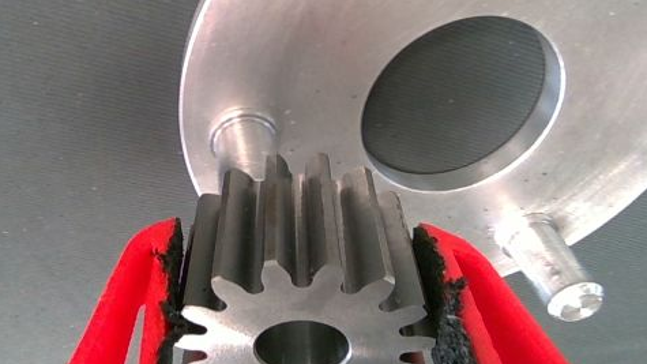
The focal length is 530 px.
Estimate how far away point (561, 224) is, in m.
0.155
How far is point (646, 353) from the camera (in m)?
0.209
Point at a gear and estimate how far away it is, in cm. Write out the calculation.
Position in the image: (305, 301)
Endpoints: (184, 290), (419, 281)
Span in pixels = √((419 - 184)² + (290 - 281)²) = 235 px
True span ≈ 3.7 cm
Distance from the camera = focal length × true span / span in pixels = 530 × 3.7 / 235 = 8.3 cm
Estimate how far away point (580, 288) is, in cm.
13.3
